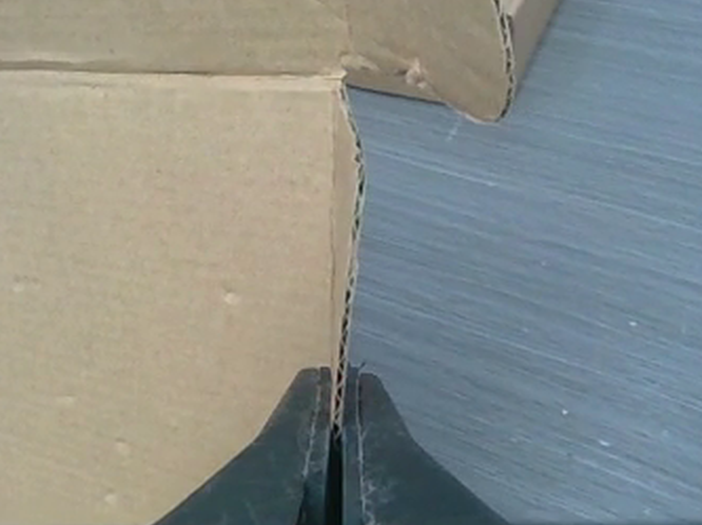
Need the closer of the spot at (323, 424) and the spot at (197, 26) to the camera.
the spot at (323, 424)
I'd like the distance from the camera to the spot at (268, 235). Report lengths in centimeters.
roughly 16.9 cm
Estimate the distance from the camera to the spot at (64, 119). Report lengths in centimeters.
roughly 18.7 cm
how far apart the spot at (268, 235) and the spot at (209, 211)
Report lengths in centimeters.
roughly 1.5 cm
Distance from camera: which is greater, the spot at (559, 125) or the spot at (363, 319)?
the spot at (559, 125)
